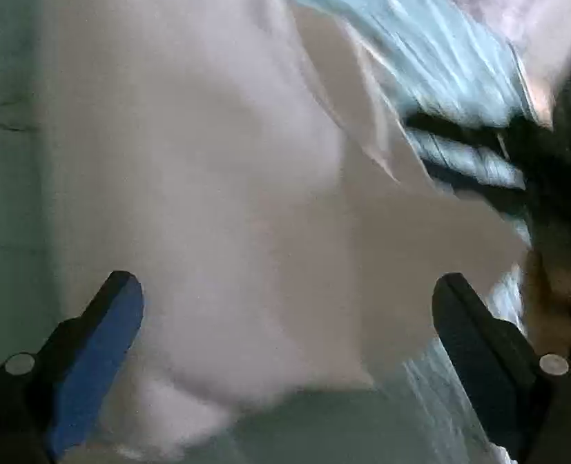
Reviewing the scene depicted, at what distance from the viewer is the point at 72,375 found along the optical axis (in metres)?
0.076

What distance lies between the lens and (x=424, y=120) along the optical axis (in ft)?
0.919

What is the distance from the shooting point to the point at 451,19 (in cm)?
54.6

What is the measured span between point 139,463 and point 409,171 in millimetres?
222

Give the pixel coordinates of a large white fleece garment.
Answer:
(198, 140)

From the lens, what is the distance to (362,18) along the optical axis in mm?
411

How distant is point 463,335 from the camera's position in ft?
0.315

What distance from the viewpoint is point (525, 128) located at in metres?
0.218

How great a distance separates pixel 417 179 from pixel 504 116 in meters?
0.392

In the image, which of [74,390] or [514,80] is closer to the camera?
[74,390]

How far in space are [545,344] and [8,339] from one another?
0.261 meters

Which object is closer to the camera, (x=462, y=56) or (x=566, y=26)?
(x=462, y=56)

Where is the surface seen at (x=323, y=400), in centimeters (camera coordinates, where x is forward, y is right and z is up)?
(21.1, 1.9, -8.9)

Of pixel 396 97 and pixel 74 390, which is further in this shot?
pixel 396 97

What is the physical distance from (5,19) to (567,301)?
364 mm

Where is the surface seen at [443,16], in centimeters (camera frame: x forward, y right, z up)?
(53.1, 23.4, 30.5)

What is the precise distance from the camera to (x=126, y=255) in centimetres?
15.1

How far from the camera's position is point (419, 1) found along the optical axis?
0.499m
